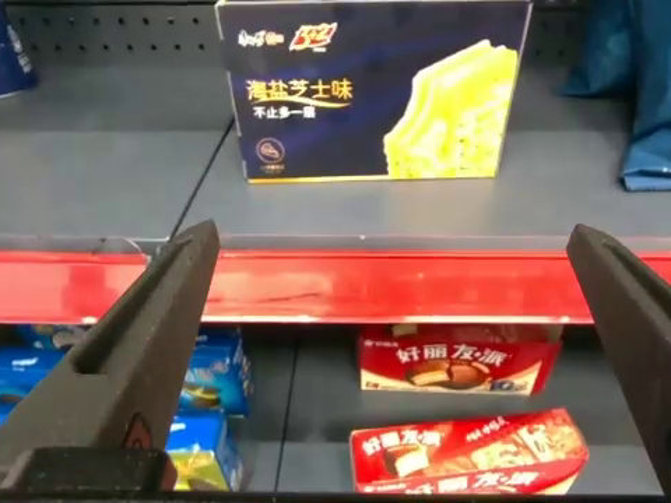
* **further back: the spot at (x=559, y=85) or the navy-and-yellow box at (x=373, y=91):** The spot at (x=559, y=85).
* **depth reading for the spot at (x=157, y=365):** 0.087 m.
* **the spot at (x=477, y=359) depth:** 0.613 m.
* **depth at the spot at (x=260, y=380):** 0.668 m.
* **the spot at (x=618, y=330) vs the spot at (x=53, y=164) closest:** The spot at (x=618, y=330).
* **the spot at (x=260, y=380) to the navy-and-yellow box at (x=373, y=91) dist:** 0.492 m.
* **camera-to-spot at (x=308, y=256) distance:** 0.267 m.
